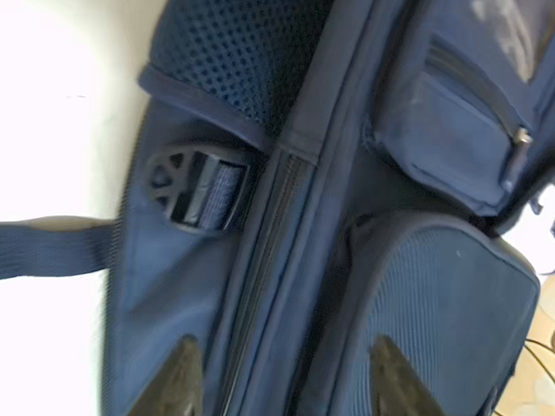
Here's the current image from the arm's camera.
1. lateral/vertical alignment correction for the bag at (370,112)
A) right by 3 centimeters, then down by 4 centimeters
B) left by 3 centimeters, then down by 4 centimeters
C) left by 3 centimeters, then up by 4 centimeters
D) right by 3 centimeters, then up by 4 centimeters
D
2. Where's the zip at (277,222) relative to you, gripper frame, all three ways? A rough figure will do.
Left by 0 centimeters, then up by 1 centimeter, then forward by 5 centimeters.
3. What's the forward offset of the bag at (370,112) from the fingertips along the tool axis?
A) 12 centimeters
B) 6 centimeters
B
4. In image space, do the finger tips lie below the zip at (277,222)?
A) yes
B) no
A
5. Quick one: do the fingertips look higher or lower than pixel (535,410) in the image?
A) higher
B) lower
A
